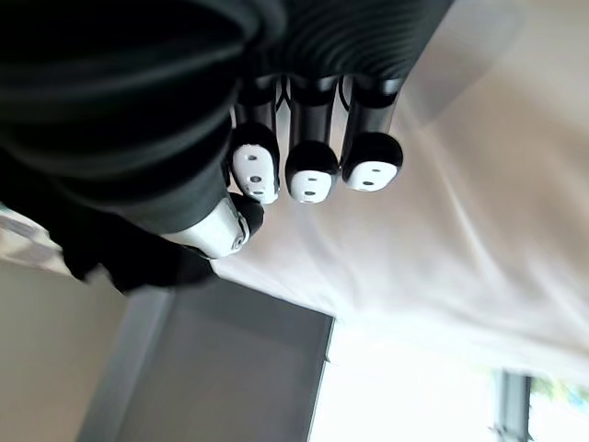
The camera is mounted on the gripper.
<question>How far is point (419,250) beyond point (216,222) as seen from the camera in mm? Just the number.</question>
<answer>189</answer>
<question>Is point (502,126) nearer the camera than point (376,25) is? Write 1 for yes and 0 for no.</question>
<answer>0</answer>
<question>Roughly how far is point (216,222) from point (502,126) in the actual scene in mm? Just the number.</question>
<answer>181</answer>
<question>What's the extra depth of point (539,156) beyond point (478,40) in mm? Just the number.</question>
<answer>38</answer>
